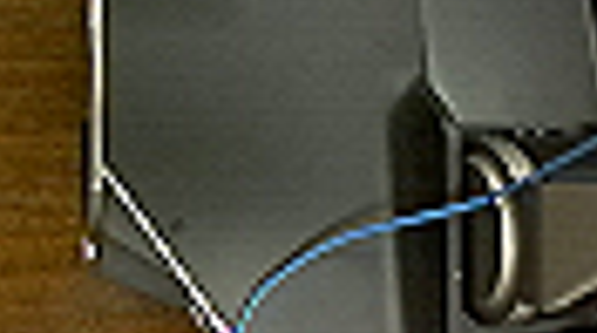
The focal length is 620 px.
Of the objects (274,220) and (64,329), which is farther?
(64,329)

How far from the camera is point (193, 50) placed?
42.3 centimetres

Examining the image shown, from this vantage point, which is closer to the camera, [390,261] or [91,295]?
[390,261]

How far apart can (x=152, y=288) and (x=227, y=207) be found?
0.072 metres

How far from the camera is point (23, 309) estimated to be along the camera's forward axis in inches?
25.52

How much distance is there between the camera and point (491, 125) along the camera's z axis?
47.6 centimetres

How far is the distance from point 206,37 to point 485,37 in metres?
0.226

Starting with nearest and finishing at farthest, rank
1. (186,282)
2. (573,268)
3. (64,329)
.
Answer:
(573,268), (186,282), (64,329)

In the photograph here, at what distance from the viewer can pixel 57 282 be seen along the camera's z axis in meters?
0.679

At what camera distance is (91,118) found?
1.340 ft

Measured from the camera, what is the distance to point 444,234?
397mm

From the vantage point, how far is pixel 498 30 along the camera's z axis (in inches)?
19.59

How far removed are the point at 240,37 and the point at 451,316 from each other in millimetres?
234

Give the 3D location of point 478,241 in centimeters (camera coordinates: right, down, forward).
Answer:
(11.2, 4.7, 37.2)

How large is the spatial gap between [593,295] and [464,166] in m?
0.114

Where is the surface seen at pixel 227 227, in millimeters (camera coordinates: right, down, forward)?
(-44, 39, 409)

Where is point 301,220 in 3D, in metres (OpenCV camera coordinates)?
(0.003, 0.036, 0.416)

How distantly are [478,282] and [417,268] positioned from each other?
51mm

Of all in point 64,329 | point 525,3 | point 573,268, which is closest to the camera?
point 573,268

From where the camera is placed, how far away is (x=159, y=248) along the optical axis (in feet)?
1.315

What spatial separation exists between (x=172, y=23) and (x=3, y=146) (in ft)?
1.190

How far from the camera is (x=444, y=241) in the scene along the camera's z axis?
0.396 metres

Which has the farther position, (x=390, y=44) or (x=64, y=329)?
(x=64, y=329)
